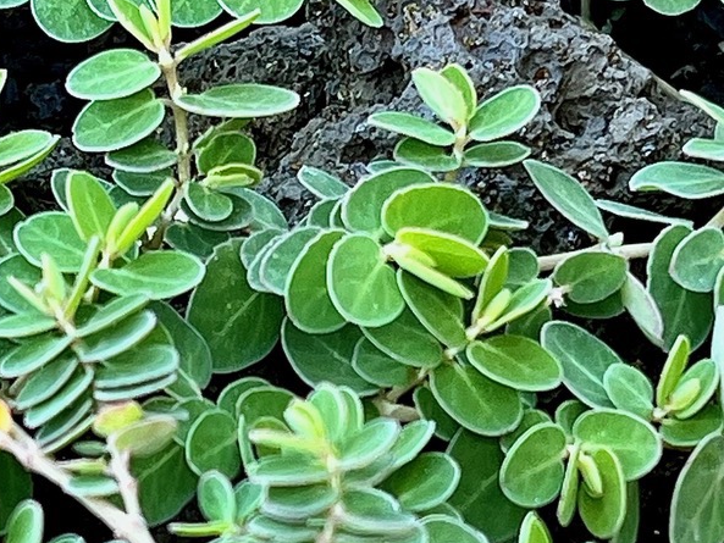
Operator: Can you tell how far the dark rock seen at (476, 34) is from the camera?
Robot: 28.0 cm.
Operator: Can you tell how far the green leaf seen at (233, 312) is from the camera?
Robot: 25.9 cm.
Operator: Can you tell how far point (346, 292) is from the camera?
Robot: 24.5 cm.
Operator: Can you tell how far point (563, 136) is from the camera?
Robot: 27.7 cm.
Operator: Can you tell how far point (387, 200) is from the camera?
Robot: 24.6 cm.
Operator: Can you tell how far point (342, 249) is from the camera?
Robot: 24.4 cm.
